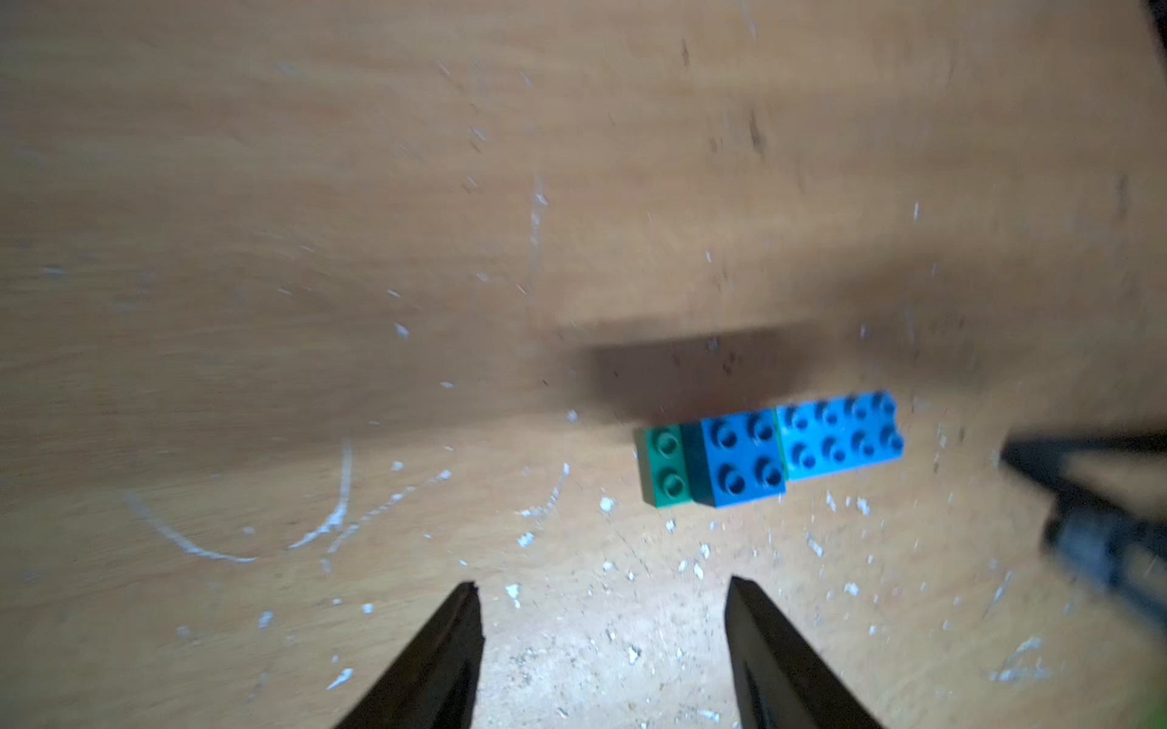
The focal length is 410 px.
A vertical partition drawn in the image halfway between the blue building block near (x=840, y=434) and the green brick near (x=658, y=441) splits the picture in two. Which part holds the blue building block near (x=840, y=434): left or right? right
If a pointer landed on the blue building block near (x=840, y=434) when it was meant for the green brick near (x=658, y=441), which direction would correct it, left or right? left
